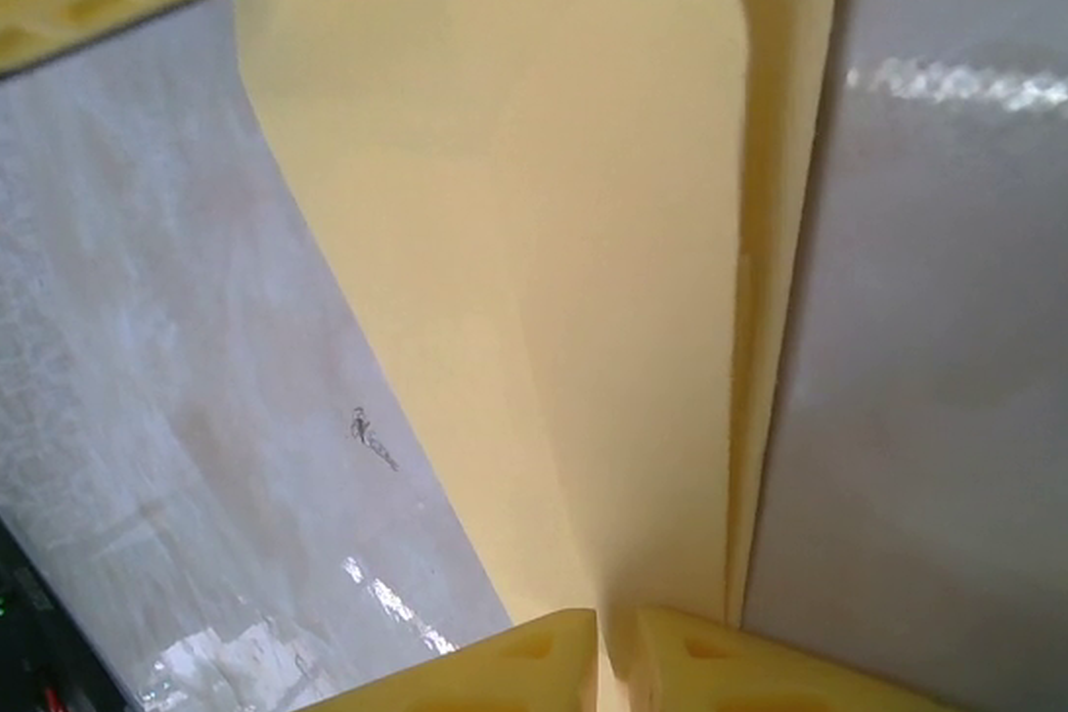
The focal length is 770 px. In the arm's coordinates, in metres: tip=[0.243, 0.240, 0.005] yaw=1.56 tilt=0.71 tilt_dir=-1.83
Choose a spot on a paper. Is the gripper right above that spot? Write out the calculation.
Paper: pixel (499, 73)
Going straight down, the gripper lands at: (626, 645)
Error right in the image ≈ -0.013 m
Error up in the image ≈ 0.066 m
Image right, in the arm's axes = (cos(yaw), sin(yaw)) = (cos(1.56), sin(1.56)) = (0.011, 1.000)
Image up, in the arm's axes = (-sin(yaw), cos(yaw)) = (-1.000, 0.011)
Move = error right × image right + error up × image up = -0.013 × (0.011, 1.000) + 0.066 × (-1.000, 0.011) = (-0.066, -0.012) m
Goal = tip + move = (0.243, 0.240) + (-0.066, -0.012) = (0.177, 0.228) m
Distance to move = √((-0.066)² + (-0.012)²) = 0.067 m
Lined up (within 0.02 m)? 0.067 ≥ 0.02, so no
